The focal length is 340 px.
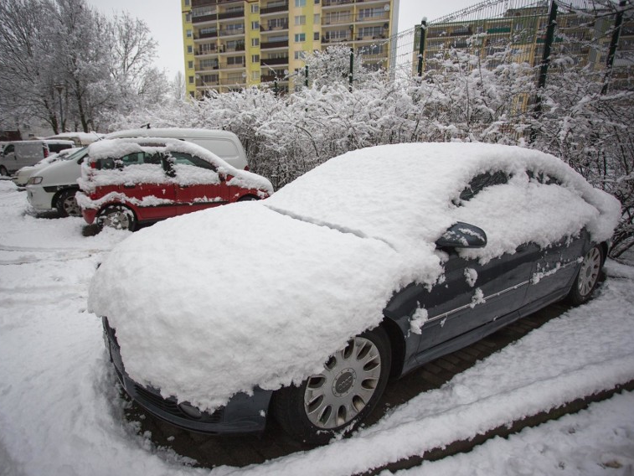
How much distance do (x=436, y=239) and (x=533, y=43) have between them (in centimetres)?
591

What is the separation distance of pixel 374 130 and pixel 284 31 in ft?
165

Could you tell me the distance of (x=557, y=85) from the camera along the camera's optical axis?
5847 millimetres

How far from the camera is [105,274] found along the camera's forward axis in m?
2.19

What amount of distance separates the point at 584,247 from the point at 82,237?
7.24m

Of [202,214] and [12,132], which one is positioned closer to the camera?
[202,214]

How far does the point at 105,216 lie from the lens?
5.80 metres

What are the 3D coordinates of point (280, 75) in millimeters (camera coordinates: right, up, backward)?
(-5075, 22517, -47644)

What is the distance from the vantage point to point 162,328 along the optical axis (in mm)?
1655

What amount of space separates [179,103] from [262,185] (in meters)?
11.2

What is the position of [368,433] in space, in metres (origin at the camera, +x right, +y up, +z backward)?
(0.30, -1.16, -2.06)

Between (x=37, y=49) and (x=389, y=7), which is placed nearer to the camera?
(x=37, y=49)

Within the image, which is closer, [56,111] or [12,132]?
[56,111]

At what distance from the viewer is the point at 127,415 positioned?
2182 millimetres

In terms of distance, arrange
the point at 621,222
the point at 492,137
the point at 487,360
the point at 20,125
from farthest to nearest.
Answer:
the point at 20,125 → the point at 492,137 → the point at 621,222 → the point at 487,360

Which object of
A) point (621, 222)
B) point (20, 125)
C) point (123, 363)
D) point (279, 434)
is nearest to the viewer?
point (123, 363)

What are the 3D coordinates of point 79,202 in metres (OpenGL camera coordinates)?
(-3.94, 0.59, -5.54)

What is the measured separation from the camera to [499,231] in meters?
2.58

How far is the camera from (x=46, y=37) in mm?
20409

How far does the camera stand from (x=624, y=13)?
4.29m

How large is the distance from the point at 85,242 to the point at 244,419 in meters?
5.45

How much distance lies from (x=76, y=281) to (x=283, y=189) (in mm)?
2938

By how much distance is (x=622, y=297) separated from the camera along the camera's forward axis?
12.5 ft
